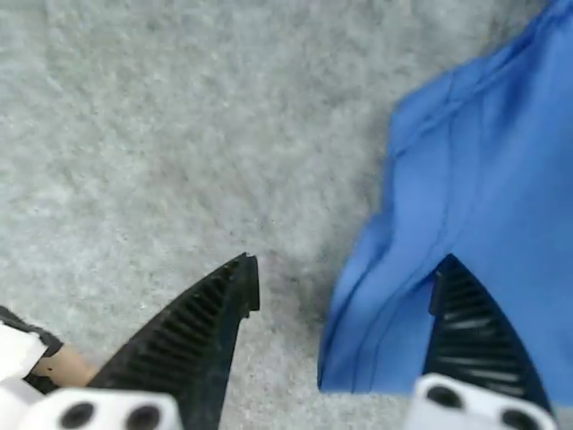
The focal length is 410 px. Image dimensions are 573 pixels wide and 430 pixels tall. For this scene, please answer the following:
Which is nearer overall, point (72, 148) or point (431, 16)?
point (431, 16)

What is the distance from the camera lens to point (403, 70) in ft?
0.322

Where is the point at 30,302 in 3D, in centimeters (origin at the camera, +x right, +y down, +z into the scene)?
(-9.8, 3.6, 15.9)

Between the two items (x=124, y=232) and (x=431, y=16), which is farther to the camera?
(x=124, y=232)

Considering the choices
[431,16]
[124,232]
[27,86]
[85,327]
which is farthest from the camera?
[85,327]

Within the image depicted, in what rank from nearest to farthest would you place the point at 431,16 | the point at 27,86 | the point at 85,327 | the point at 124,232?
the point at 431,16
the point at 27,86
the point at 124,232
the point at 85,327

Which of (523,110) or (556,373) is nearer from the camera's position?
(523,110)

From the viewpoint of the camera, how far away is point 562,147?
0.321 feet

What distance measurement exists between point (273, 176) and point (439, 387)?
6.7 cm

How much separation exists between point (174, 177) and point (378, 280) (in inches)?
2.67

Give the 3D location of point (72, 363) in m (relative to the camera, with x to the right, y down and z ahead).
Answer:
(-0.091, 0.067, 0.178)

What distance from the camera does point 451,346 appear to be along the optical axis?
86 mm

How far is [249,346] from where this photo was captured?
0.157m

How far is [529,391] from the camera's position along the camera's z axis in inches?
2.93

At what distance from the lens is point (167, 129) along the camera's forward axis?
4.47 inches

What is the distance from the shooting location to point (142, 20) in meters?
0.099

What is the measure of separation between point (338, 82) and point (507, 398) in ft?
0.250

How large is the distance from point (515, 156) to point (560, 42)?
0.027 m

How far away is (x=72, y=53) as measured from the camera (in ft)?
0.347

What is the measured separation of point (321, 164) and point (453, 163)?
0.034 meters

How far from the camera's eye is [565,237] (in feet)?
0.358

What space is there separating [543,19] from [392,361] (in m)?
0.107

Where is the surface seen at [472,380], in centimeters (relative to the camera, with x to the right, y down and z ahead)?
(3.7, 3.3, 7.8)
